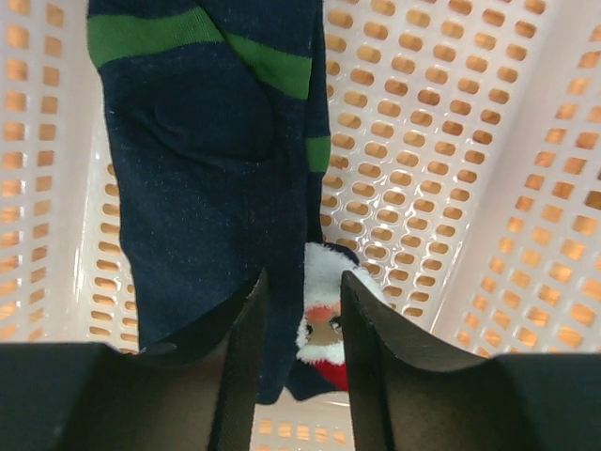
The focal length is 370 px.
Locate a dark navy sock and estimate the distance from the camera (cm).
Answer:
[207, 188], 13.2 cm

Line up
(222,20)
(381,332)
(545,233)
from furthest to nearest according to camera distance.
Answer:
1. (545,233)
2. (222,20)
3. (381,332)

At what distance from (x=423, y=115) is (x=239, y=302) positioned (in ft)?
0.392

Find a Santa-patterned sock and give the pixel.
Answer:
(324,324)

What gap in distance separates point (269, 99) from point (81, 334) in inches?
6.10

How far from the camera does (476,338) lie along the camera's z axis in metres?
0.177

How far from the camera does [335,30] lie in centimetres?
15.1

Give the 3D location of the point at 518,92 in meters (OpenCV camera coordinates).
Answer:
(0.097, -0.062, 0.166)

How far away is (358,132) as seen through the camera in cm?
16.6

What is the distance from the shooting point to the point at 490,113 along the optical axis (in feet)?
0.558

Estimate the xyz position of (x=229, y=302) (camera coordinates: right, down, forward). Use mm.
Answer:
(-22, 21, 105)

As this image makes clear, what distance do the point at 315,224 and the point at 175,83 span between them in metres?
0.080

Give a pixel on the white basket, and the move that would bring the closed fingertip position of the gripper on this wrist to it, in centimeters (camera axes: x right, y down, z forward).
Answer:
[451,141], offset (6.9, -6.1, 2.2)

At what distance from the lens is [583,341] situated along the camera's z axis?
13.6cm

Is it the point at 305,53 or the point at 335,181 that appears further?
the point at 335,181

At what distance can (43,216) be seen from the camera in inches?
6.03

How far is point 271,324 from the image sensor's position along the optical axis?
0.146m

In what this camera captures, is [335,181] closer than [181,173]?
No

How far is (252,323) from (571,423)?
0.256ft

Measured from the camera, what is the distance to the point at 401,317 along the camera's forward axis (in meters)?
0.097
